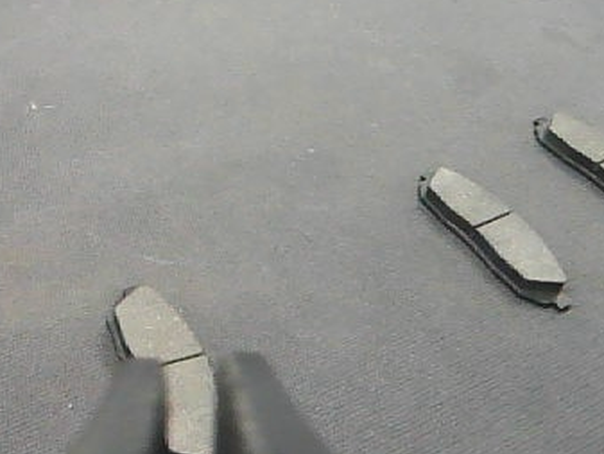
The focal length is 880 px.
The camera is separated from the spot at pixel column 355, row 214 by 53 centimetres.
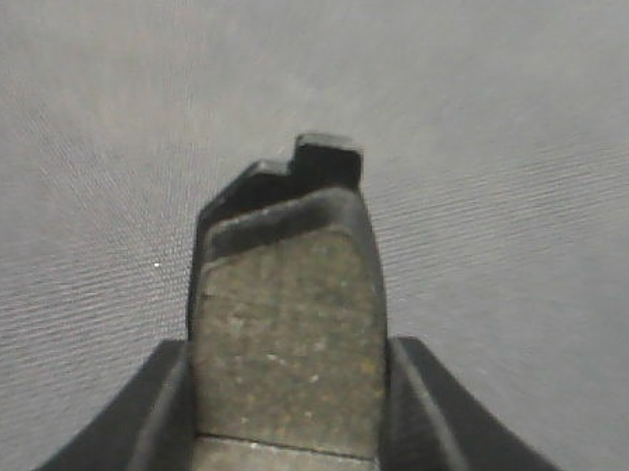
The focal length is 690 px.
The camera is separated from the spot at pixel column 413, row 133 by 32 centimetres.
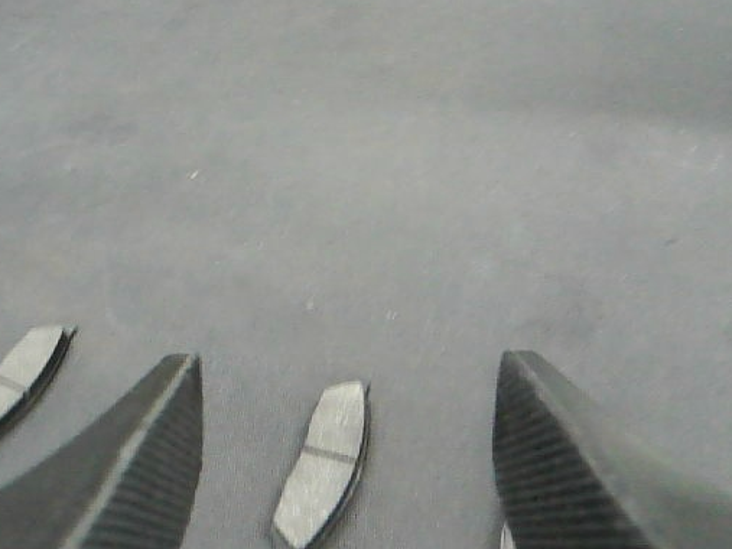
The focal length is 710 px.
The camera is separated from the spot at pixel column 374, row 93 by 65 centimetres.
